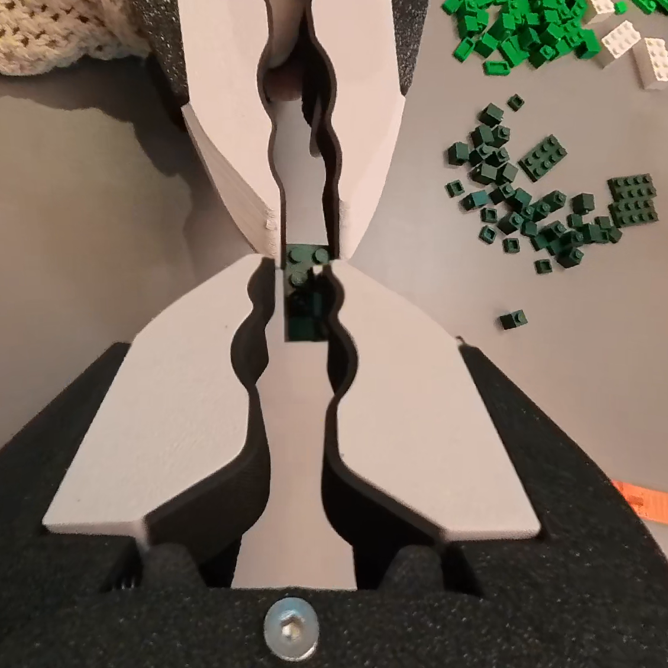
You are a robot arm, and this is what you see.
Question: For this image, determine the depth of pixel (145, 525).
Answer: Approximately 63 mm

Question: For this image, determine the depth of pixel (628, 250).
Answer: Approximately 307 mm

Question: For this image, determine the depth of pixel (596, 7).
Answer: Approximately 315 mm

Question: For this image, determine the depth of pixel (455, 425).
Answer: Approximately 81 mm

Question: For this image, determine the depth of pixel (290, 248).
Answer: Approximately 152 mm

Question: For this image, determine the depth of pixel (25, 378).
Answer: Approximately 188 mm

